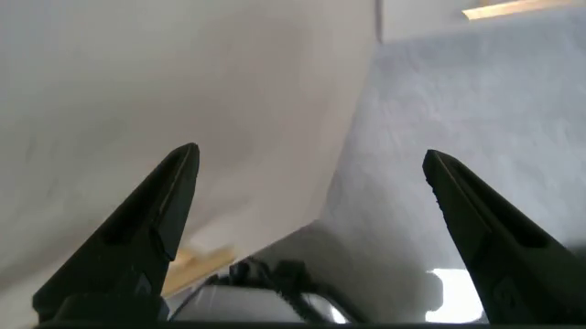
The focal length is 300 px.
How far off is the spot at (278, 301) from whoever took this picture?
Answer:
Measured from the camera, the spot at (278, 301) is 0.500m away.
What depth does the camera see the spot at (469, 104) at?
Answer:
Seen from the camera, the spot at (469, 104) lies at a depth of 0.658m.
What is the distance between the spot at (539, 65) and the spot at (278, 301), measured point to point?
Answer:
distance from the spot at (539, 65) to the spot at (278, 301) is roughly 0.700m
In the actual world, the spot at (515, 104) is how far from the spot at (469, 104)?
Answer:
Straight-line distance, the spot at (515, 104) to the spot at (469, 104): 0.089m.
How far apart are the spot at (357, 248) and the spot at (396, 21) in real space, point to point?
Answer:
In the real scene, the spot at (357, 248) and the spot at (396, 21) are separated by 0.487m, point to point.
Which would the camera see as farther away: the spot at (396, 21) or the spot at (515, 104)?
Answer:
Between the spot at (396, 21) and the spot at (515, 104), the more distant from the lens is the spot at (515, 104).
